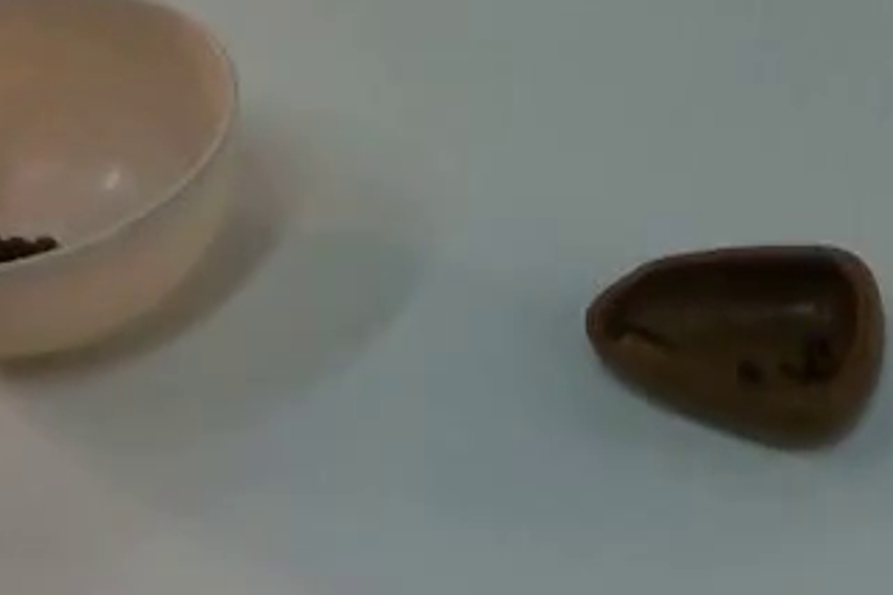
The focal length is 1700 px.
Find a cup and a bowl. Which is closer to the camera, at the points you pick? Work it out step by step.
Cup: pixel (740, 336), depth ≈ 54.9 cm
Bowl: pixel (20, 166), depth ≈ 61.0 cm
Comparison: 54.9 < 61.0
Closer: cup
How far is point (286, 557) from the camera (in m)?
0.504
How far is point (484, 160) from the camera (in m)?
0.632
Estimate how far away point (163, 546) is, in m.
0.508
